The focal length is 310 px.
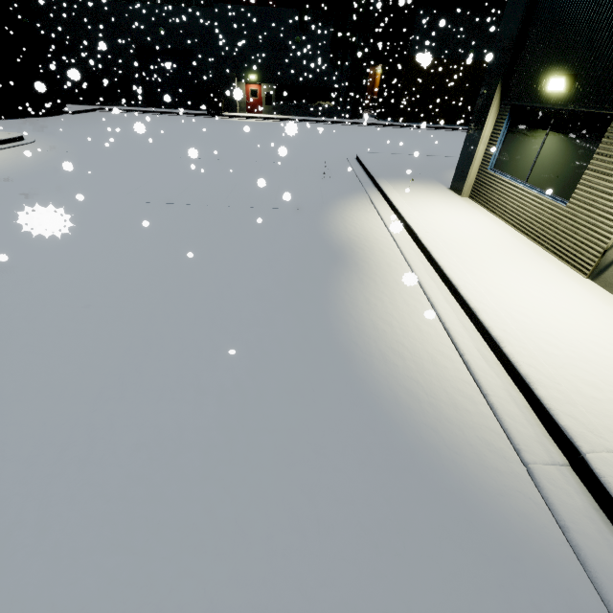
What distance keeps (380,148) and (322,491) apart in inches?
743

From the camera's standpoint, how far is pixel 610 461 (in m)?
2.64

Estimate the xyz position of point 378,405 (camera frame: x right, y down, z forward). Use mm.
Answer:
(784, 1075, 3324)

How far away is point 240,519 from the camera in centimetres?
241

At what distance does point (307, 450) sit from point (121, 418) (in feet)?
6.19

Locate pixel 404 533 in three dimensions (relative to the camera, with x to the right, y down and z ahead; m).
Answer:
(0.76, 1.76, 2.38)

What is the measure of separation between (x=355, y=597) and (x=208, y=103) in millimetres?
32968

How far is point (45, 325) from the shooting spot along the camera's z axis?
4.12m

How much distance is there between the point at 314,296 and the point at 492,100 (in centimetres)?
754

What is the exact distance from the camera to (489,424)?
3213 millimetres

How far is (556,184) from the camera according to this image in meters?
6.26

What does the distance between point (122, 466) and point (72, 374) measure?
144 centimetres

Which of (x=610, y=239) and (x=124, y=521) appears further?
(x=610, y=239)

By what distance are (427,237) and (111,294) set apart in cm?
600

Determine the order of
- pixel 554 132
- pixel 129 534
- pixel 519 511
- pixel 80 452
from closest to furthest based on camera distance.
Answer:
pixel 129 534, pixel 519 511, pixel 80 452, pixel 554 132

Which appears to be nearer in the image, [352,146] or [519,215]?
[519,215]

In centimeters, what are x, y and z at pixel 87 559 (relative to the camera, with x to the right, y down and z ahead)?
(-155, 179, 217)

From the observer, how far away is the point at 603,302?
4.79 m

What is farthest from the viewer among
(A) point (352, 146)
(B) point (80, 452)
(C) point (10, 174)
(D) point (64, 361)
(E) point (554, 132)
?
(A) point (352, 146)

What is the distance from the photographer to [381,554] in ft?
7.43

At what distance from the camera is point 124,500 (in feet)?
8.14

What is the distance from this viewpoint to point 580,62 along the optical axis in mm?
5648
